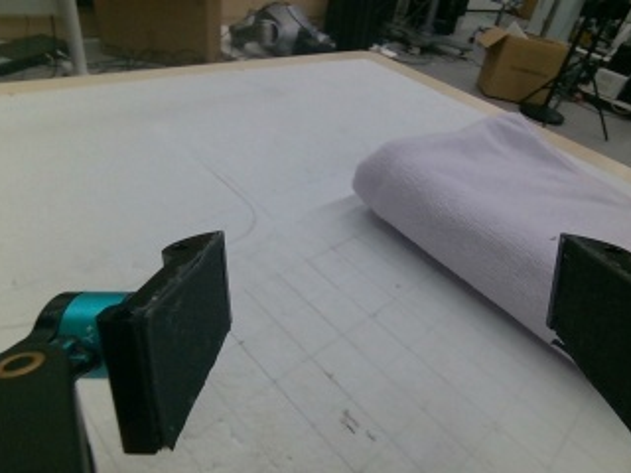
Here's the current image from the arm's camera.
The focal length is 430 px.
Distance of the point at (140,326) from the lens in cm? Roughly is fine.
7 centimetres

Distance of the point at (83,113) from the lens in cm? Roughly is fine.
33 centimetres

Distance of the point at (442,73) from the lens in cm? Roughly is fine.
286 centimetres

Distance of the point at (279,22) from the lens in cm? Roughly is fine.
233 centimetres

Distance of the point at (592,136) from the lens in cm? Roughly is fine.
234 centimetres

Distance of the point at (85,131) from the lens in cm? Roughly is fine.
31 centimetres

